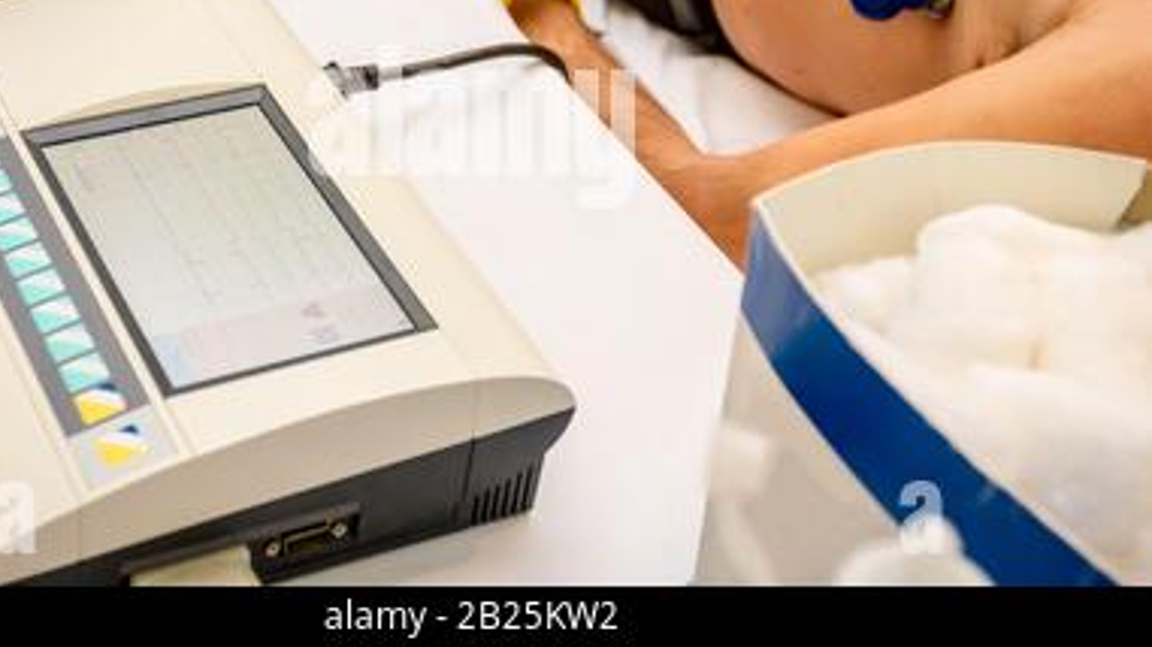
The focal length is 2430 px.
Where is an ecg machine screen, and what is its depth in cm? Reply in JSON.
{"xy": [225, 246], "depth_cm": 89.8}
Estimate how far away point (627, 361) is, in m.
0.973
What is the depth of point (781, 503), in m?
0.767
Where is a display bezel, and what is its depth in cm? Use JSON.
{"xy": [300, 161], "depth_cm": 94.5}
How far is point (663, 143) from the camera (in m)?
1.234
